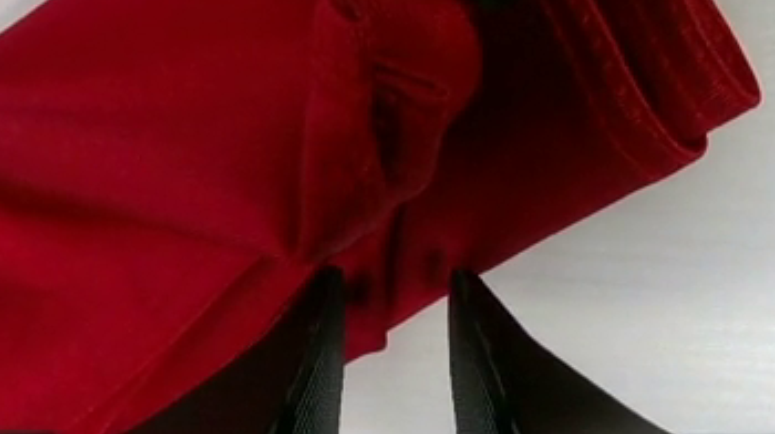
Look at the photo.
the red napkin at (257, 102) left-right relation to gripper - Left.
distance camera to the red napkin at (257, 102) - 150 mm.
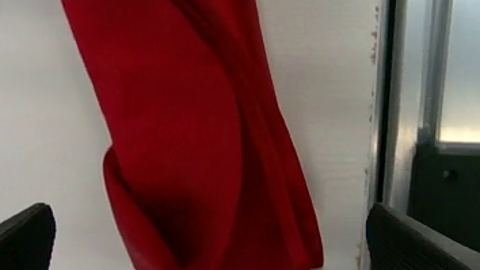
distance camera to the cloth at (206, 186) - 238 mm.
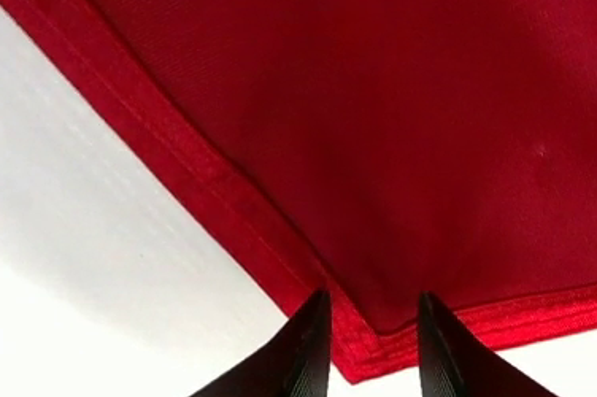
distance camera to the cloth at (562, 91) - 117 mm.
